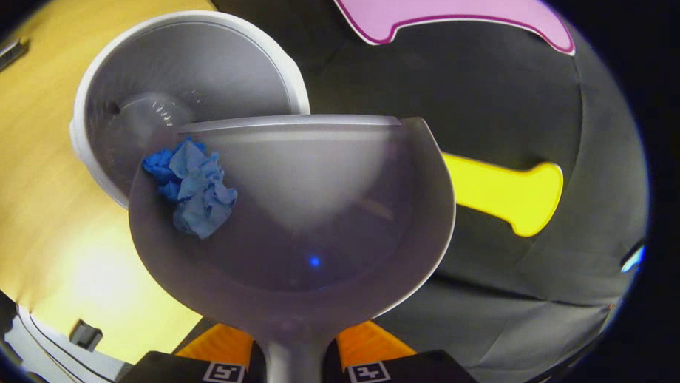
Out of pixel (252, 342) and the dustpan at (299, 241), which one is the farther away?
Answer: the dustpan at (299, 241)
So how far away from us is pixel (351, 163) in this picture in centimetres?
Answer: 17.6 cm
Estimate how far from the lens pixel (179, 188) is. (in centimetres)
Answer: 13.2 cm
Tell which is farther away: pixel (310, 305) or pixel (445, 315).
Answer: pixel (445, 315)
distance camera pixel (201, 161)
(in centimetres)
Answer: 14.3 cm
